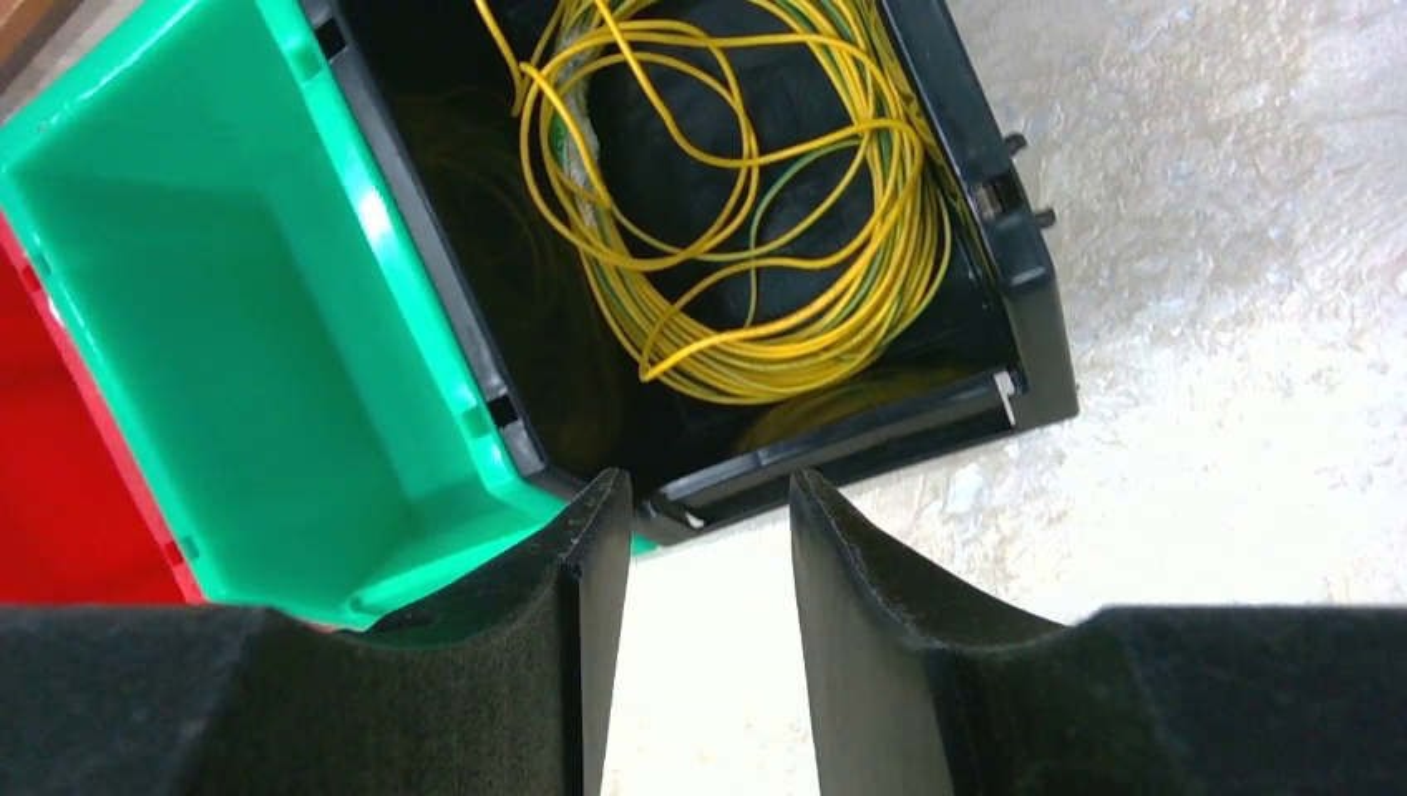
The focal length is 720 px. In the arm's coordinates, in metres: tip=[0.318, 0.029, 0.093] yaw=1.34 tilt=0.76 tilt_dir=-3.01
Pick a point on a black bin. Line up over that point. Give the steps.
Black bin: at (969, 382)
Going straight down, the gripper lands at: (765, 435)
Gap right in the picture ≈ 0.050 m
Gap up in the picture ≈ 0.017 m
Picture right, in the arm's axes = (cos(yaw), sin(yaw)) = (cos(1.34), sin(1.34)) = (0.229, 0.973)
Picture up, in the arm's axes = (-sin(yaw), cos(yaw)) = (-0.973, 0.229)
Move = gap right × picture right + gap up × picture up = 0.050 × (0.229, 0.973) + 0.017 × (-0.973, 0.229) = (-0.005, 0.053) m
Goal = tip + move = (0.318, 0.029) + (-0.005, 0.053) = (0.313, 0.082) m
Distance to move = √((-0.005)² + 0.053²) = 0.053 m
Lined up before the move (within 0.02 m)? 0.053 ≥ 0.02, so no
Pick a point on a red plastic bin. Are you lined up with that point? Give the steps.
Red plastic bin: at (90, 551)
Going straight down, the gripper lands at: (765, 435)
Gap right in the picture ≈ -0.311 m
Gap up in the picture ≈ -0.078 m
Picture right, in the arm's axes = (cos(yaw), sin(yaw)) = (cos(1.34), sin(1.34)) = (0.229, 0.973)
Picture up, in the arm's axes = (-sin(yaw), cos(yaw)) = (-0.973, 0.229)
Move = gap right × picture right + gap up × picture up = -0.311 × (0.229, 0.973) + (-0.078) × (-0.973, 0.229) = (0.005, -0.320) m
Goal = tip + move = (0.318, 0.029) + (0.005, -0.320) = (0.323, -0.291) m
Distance to move = √(0.005² + (-0.320)²) = 0.320 m
Lined up (within 0.02 m)? 0.320 ≥ 0.02, so no
